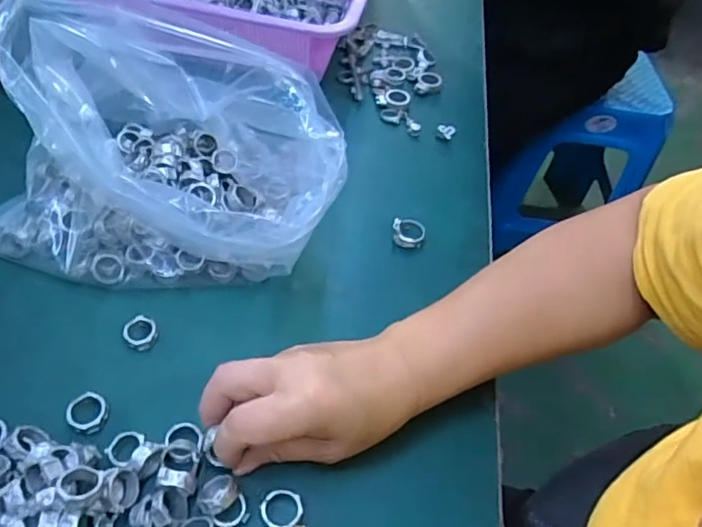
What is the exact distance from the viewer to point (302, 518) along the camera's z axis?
0.318m

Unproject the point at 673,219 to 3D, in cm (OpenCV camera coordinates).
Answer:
(17.4, -2.4, 30.6)

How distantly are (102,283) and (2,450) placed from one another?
12.7cm

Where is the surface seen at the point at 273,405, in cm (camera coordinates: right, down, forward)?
(-4.1, 7.5, 29.7)

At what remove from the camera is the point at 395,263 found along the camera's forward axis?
45.1 cm

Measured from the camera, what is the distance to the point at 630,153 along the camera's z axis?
109.1cm

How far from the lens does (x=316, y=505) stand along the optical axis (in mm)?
324

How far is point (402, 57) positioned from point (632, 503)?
1.689ft

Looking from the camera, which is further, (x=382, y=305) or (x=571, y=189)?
(x=571, y=189)

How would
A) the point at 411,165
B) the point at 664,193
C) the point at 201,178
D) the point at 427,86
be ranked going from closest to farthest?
1. the point at 664,193
2. the point at 201,178
3. the point at 411,165
4. the point at 427,86

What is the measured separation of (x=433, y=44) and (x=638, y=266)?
0.418 m

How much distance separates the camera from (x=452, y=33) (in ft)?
2.214

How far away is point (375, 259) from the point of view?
45.1 cm

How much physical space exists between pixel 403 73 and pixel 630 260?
358mm

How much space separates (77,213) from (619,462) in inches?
16.56

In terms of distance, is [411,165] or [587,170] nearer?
[411,165]

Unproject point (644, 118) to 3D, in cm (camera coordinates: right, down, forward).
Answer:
(54.0, -26.7, 104.1)

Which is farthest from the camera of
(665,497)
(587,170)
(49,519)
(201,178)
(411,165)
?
(587,170)

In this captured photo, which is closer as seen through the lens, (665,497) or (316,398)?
(665,497)

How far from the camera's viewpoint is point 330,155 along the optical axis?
37.4 cm

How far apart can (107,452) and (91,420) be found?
0.092 ft

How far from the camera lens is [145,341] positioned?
1.228 ft

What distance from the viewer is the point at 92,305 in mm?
396
